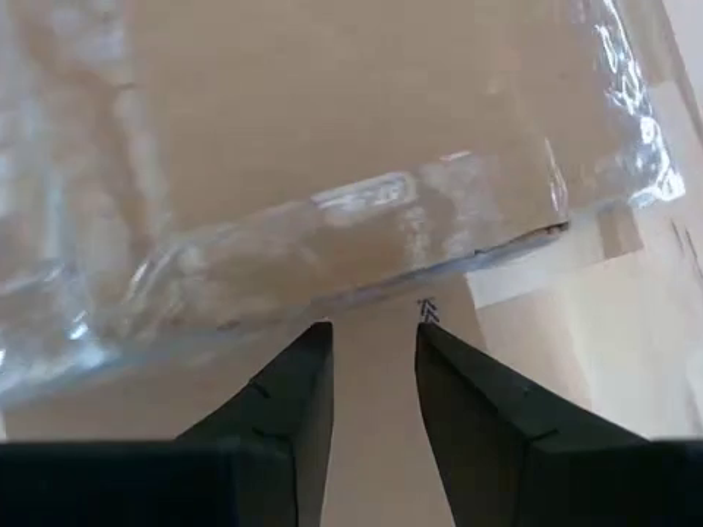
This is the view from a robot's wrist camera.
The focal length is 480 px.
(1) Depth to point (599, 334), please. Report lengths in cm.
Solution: I'd say 21cm.
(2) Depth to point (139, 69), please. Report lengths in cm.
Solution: I'd say 10cm.
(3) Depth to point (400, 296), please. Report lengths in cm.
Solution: I'd say 20cm.
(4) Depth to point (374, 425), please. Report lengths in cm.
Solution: I'd say 20cm.
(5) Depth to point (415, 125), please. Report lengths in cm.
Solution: I'd say 10cm.
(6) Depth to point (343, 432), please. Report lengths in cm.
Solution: I'd say 20cm.
